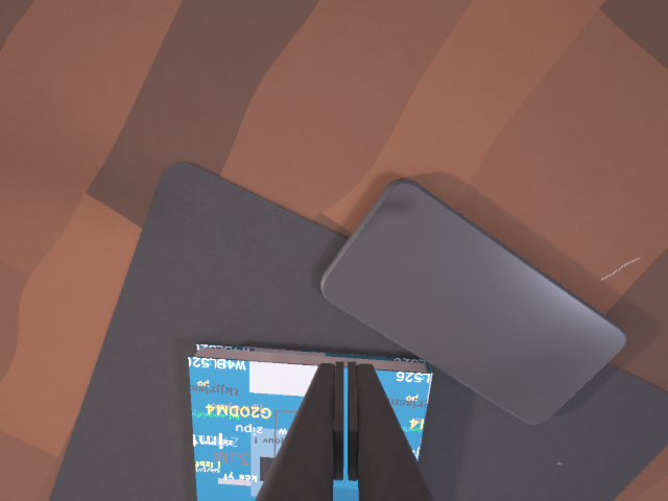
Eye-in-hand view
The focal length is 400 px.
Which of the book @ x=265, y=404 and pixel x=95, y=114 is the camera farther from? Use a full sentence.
Looking at the book @ x=265, y=404 and pixel x=95, y=114, the one further back is the book @ x=265, y=404.
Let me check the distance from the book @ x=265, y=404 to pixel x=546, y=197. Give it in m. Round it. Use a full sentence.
The distance from the book @ x=265, y=404 to pixel x=546, y=197 is 0.18m.
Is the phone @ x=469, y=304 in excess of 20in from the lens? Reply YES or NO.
NO
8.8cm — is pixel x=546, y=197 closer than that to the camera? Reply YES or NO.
NO
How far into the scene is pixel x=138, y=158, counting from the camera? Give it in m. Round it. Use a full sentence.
The z-distance from the camera to pixel x=138, y=158 is 0.19m.
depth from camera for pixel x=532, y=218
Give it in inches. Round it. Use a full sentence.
The depth of pixel x=532, y=218 is 8in.
